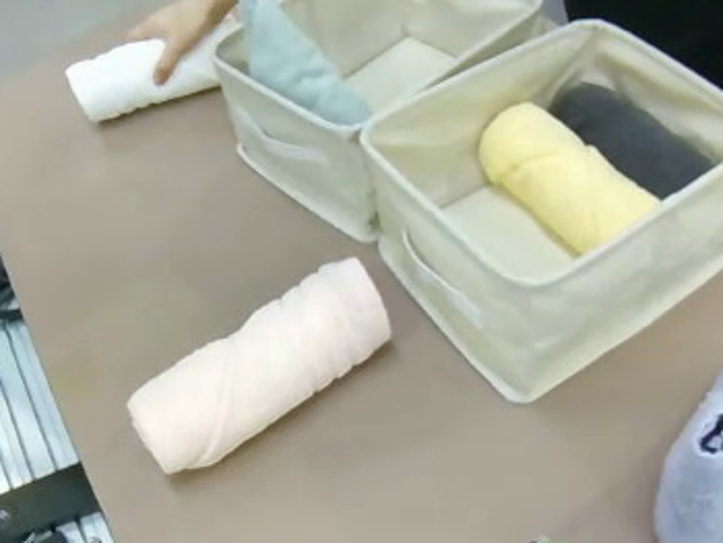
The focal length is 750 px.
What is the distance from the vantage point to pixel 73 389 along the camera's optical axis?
25.74 inches

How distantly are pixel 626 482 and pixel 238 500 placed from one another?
30.3 cm

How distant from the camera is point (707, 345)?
1.954 ft

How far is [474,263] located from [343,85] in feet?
0.867

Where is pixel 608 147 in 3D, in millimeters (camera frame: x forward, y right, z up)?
(658, 225, 116)

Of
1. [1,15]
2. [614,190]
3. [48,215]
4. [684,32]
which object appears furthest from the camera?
[1,15]

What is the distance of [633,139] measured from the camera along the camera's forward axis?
65.0cm

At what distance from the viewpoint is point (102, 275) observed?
2.418 ft

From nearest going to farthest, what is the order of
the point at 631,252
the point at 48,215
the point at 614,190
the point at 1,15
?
the point at 631,252
the point at 614,190
the point at 48,215
the point at 1,15

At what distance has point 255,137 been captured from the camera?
29.43 inches

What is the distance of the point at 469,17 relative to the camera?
2.637 feet

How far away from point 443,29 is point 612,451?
1.728ft

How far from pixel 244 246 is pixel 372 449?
0.841 feet

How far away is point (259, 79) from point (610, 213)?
0.345 m

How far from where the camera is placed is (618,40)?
0.653 meters

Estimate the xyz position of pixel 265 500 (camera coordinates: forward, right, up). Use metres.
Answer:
(0.562, -0.074, -0.178)

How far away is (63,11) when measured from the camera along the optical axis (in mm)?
2966

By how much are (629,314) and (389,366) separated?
0.668 feet

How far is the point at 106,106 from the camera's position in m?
0.860

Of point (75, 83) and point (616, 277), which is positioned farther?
point (75, 83)

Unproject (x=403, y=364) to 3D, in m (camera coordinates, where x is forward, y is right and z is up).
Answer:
(0.623, 0.036, -0.077)

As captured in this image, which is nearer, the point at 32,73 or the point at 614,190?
the point at 614,190

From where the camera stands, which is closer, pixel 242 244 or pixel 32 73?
pixel 242 244
